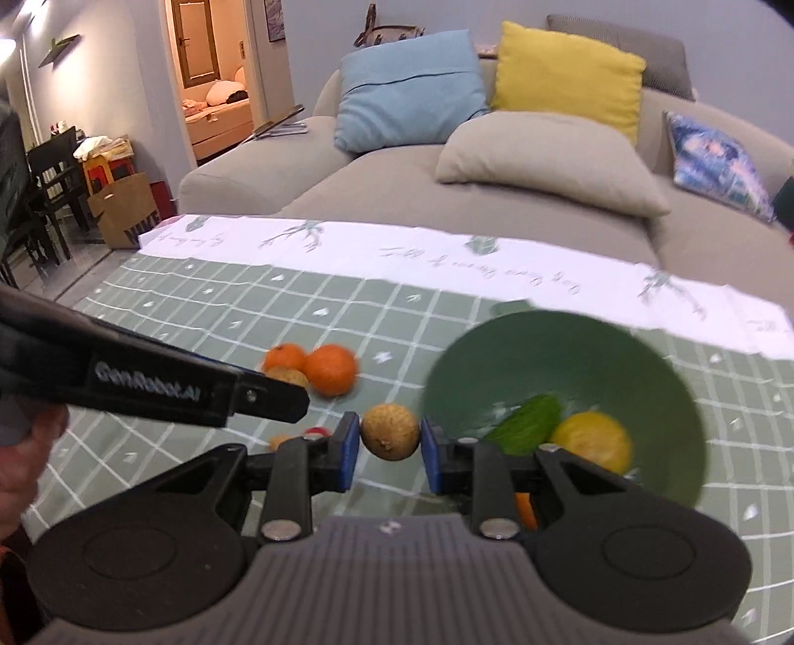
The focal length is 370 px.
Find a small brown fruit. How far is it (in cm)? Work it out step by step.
Pixel: (390, 428)
Edge pixels: (390, 404), (390, 460)
Apparent size = 460 - 404 = 56 px
Actual size ≈ 2.1 cm
Depth = focal length × actual size / apparent size = 370 × 2.1 / 56 = 13.9 cm
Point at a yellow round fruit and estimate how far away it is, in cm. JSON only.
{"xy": [596, 437], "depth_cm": 20.3}
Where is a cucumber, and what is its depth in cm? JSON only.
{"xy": [530, 426], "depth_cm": 22.8}
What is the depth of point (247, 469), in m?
0.084
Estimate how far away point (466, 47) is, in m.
0.845
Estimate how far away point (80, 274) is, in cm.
158.5
